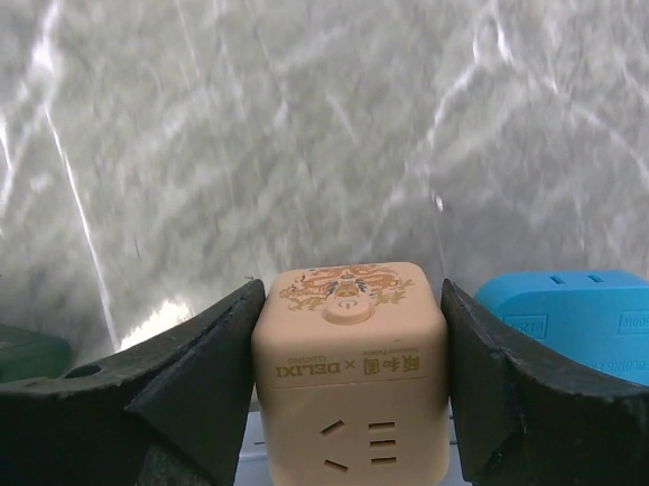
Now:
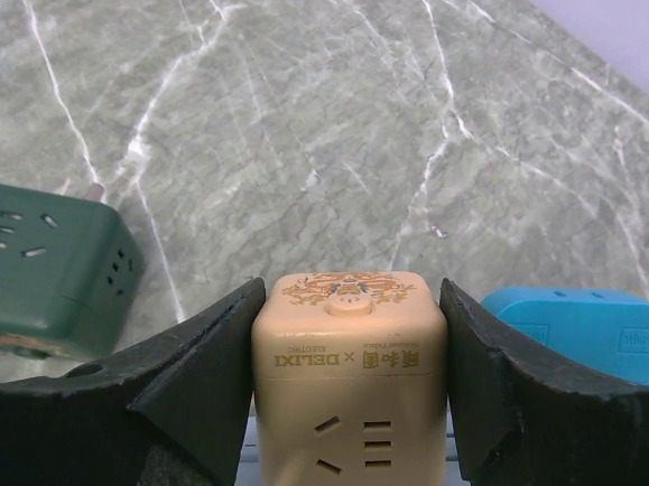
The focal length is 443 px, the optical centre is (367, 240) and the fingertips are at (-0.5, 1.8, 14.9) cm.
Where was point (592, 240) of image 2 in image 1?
[639, 222]
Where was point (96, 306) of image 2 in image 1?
out of view
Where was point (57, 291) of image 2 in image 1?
out of view
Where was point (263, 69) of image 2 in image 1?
out of view
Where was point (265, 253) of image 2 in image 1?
[212, 221]
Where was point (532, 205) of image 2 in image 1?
[572, 169]
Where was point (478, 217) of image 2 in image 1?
[495, 183]
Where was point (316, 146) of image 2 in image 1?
[292, 65]
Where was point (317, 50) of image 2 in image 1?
out of view
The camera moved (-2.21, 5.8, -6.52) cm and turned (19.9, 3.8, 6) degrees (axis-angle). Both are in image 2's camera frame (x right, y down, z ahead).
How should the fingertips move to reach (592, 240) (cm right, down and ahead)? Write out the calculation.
In image 1: (639, 222)
Lens distortion: small
Corrected for the turn = (639, 222) rotated by (-19.9, -3.8, -6) degrees = (613, 350)
Parallax in y = 350 - 240 = 110 px
Pixels from centre = 350 - 240 = 110 px
Depth = (focal length × move down - pixels from centre × move ahead) / parallax = (443 × 5.8 - 110 × (-6.52)) / 110 = (2569.4 - (-717.2)) / 110 = 3286.6 / 110 = 29.9 cm
Right of the camera ≈ 15.4 cm
Down from the camera ≈ 0.0 cm
From the fingertips = (right, down, depth) - fingertips = (15.4, 0.0, 29.9) - (-0.5, 1.8, 14.9) = (15.9, -1.8, 15.0) cm
If I closed now, would that point be between the fingertips? no
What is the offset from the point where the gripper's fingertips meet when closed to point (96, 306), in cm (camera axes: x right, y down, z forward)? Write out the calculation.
In image 1: out of view, so can't triangulate
Depth ≈ 17.8 cm
Right of the camera = (x - centre x) × depth / focal length = (96 - 367) × 17.8 / 443 = -10.9 cm
Down from the camera = (y - centre y) × depth / focal length = (306 - 240) × 17.8 / 443 = 2.7 cm
From the fingertips = (right, down, depth) - fingertips = (-10.9, 2.7, 17.8) - (-0.5, 1.8, 14.9) = (-10.4, 0.9, 2.9) cm
If I closed now, would that point be between the fingertips? no
